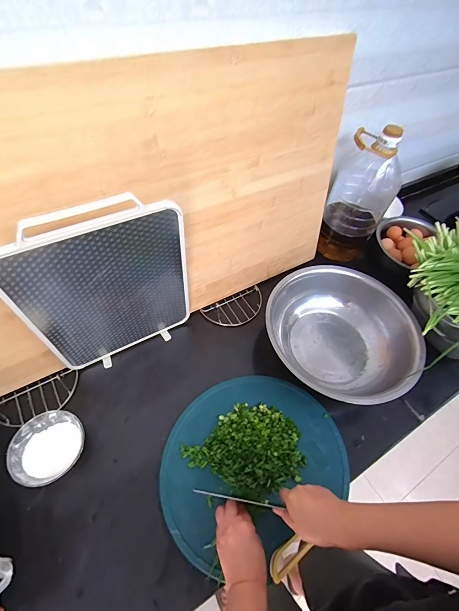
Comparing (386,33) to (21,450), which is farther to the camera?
(386,33)

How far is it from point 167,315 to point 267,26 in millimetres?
558

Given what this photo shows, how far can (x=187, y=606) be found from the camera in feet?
1.488

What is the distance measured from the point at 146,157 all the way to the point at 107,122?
0.072m

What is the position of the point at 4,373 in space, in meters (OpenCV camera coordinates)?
(-0.451, 0.137, 0.591)

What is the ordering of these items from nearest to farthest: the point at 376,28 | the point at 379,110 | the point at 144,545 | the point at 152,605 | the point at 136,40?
the point at 136,40
the point at 152,605
the point at 144,545
the point at 376,28
the point at 379,110

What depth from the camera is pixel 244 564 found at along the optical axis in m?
0.412

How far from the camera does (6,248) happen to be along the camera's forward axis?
374mm

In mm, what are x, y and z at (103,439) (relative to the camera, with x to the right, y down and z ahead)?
(-253, 270, 592)

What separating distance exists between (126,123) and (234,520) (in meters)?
0.622

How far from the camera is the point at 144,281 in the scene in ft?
1.811

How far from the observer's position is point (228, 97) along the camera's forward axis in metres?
0.486

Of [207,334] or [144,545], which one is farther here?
[207,334]

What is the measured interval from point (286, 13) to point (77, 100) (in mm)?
368

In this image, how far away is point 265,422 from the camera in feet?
1.937

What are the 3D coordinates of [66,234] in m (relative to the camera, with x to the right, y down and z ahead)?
(-0.224, -0.097, 0.403)

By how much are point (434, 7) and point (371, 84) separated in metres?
0.157

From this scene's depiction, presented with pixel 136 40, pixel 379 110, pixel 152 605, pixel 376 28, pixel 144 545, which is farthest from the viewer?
pixel 379 110

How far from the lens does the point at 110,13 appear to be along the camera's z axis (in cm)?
36.8

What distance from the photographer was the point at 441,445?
129.0cm

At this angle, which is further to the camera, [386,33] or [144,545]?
[386,33]

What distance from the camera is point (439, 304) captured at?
0.624 metres

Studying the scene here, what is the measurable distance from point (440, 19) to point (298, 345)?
77.1 cm
